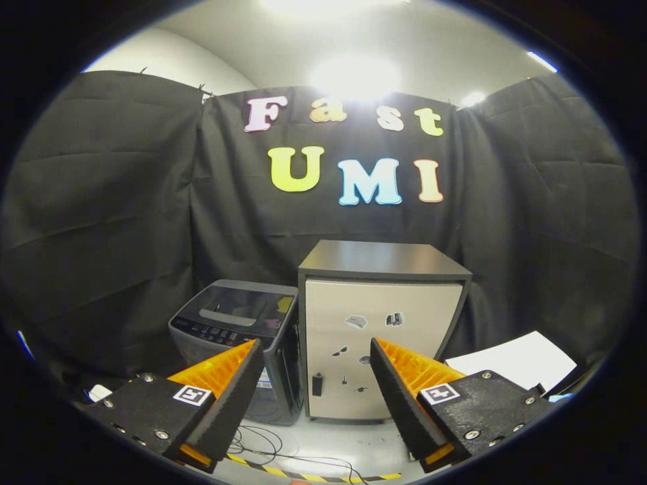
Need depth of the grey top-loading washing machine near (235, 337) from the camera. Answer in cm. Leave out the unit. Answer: 52.8
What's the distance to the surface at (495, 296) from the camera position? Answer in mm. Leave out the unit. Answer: 872
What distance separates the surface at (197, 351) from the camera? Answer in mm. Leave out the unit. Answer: 503
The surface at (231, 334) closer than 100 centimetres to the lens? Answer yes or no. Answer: Yes
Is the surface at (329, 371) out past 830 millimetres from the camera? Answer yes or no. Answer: No
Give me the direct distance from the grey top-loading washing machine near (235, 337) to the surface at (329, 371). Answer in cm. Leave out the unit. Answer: 30.3
